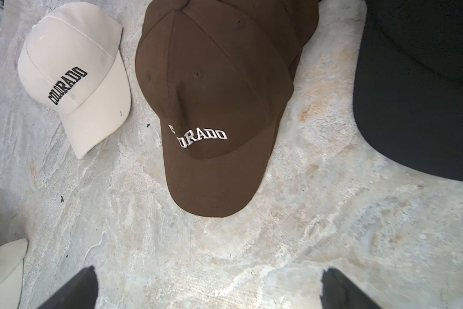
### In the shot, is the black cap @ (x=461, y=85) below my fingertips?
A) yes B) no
B

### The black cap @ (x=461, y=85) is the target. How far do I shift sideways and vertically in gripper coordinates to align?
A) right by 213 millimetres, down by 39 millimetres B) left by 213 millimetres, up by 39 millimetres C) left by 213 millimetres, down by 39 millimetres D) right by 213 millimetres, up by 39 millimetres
D

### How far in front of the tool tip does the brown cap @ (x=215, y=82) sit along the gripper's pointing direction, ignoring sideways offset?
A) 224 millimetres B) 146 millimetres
B

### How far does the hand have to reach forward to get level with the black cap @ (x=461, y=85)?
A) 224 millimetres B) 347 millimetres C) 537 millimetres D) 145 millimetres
D

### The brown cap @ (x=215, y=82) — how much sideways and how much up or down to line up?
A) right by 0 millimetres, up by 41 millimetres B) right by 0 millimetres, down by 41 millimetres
A

